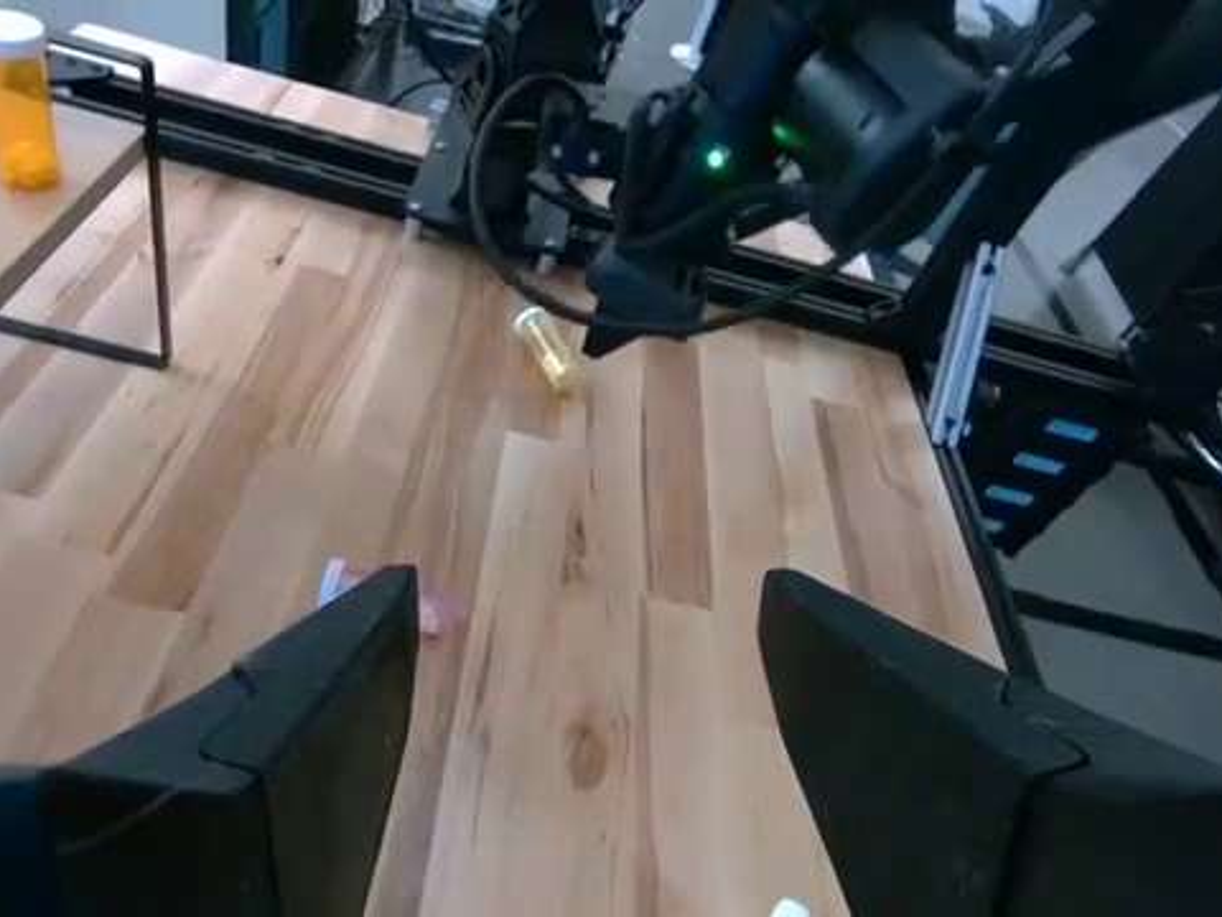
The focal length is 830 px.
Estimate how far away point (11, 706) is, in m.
0.337
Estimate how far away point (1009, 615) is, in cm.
50.5
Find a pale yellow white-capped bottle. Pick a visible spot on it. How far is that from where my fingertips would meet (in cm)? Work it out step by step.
Where the fingertips would meet: pixel (606, 609), depth ≈ 11.0 cm
Pale yellow white-capped bottle: pixel (556, 355), depth ≈ 55.8 cm
Forward = object depth - fingertip depth = 55.8 - 11.0 = 44.8 cm
Right of the fingertips ≈ 0.8 cm
Down from the fingertips ≈ -9.3 cm
Straight-line distance = sqrt(forward^2 + right^2 + down^2) = sqrt(44.8^2 + 0.8^2 + (-9.3)^2) = 45.8 cm
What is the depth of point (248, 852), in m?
0.056
